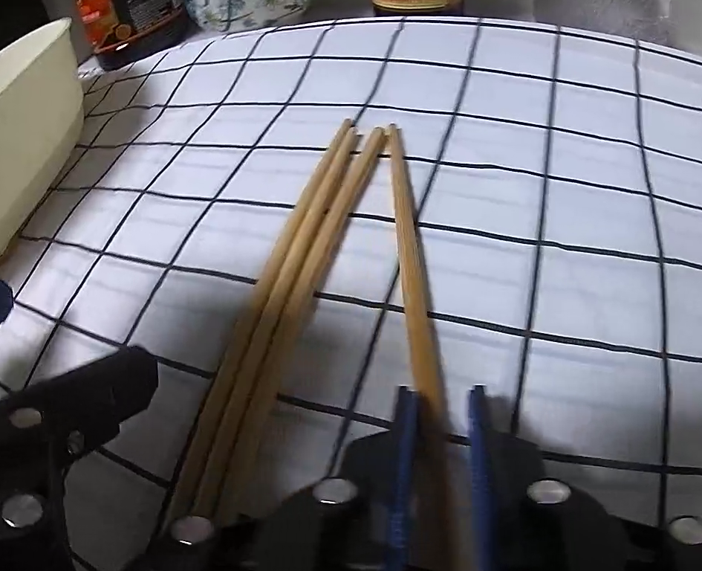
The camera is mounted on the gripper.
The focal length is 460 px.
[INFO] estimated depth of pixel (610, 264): 14.5 centimetres
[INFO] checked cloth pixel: (622, 253)
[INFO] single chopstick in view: Yes
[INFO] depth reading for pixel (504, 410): 12.3 centimetres
